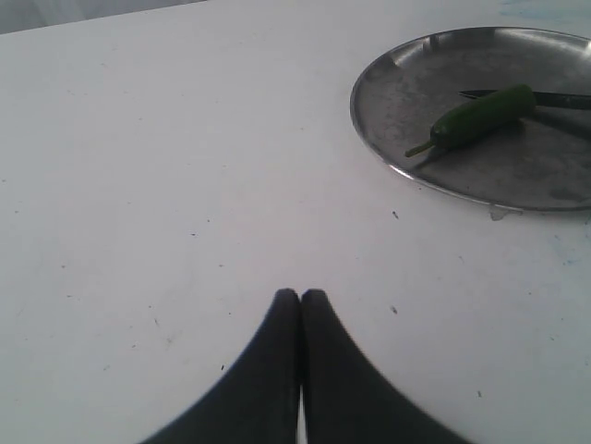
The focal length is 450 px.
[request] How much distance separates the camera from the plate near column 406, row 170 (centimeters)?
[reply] about 33.4 centimeters
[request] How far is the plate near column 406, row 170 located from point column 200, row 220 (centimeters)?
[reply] about 15.4 centimeters
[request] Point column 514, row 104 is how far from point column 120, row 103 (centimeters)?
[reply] about 36.1 centimeters
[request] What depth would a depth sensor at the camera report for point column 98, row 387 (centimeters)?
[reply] about 23.6 centimeters
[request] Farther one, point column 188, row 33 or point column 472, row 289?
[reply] point column 188, row 33
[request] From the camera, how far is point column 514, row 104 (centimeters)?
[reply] about 35.3 centimeters
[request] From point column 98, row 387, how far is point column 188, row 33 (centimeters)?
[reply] about 46.6 centimeters
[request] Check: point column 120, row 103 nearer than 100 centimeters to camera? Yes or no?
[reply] yes
